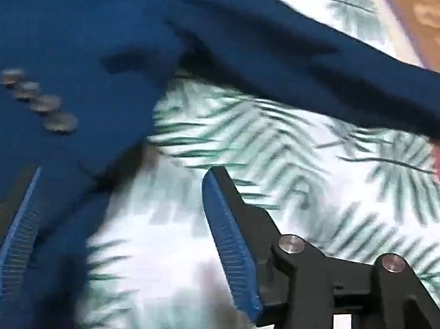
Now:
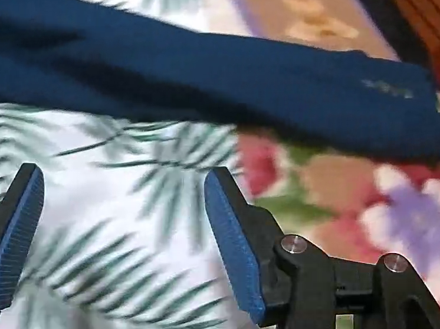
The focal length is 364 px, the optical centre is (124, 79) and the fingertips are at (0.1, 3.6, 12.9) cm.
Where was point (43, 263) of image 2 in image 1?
[321, 234]
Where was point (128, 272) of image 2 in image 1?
[383, 242]
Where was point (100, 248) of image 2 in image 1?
[358, 223]
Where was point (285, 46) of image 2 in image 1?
out of view
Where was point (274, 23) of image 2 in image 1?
[435, 59]
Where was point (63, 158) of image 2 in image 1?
[320, 150]
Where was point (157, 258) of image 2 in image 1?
[398, 231]
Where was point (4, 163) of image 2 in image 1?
[287, 151]
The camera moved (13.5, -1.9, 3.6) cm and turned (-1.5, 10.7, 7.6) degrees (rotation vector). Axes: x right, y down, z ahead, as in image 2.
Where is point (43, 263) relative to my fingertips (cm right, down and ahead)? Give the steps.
Same point in image 1: (321, 234)
Lens distortion: too large to triangulate
Depth ≈ 16.3 cm
Right of the camera ≈ -4.1 cm
Down from the camera ≈ 9.3 cm
From the fingertips = (right, down, depth) - fingertips = (-4.1, 9.3, 16.3) - (0.1, 3.6, 12.9) = (-4.2, 5.7, 3.4) cm
Between the fingers? no
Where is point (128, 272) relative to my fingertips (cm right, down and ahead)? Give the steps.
Same point in image 1: (383, 242)
Lens distortion: too large to triangulate
Depth ≈ 16.0 cm
Right of the camera ≈ 0.2 cm
Down from the camera ≈ 9.5 cm
From the fingertips = (right, down, depth) - fingertips = (0.2, 9.5, 16.0) - (0.1, 3.6, 12.9) = (0.1, 5.9, 3.1) cm
Between the fingers? no
